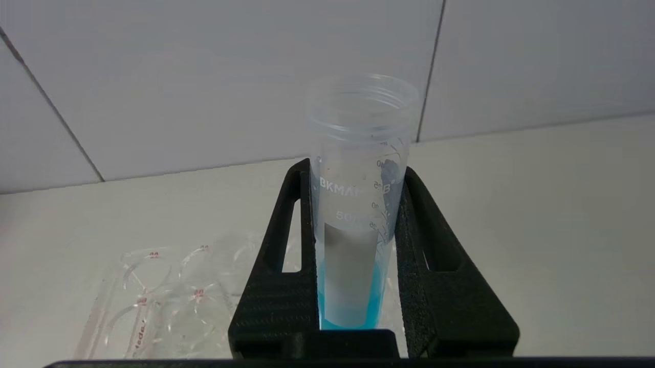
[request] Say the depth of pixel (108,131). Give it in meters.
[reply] 0.358 metres.
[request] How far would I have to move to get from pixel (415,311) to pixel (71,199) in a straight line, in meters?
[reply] 0.444 metres.
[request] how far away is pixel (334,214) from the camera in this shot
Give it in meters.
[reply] 0.107 metres.
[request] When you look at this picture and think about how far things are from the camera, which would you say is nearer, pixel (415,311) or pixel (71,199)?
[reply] Pixel (415,311).
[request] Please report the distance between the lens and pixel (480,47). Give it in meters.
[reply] 0.351 metres.
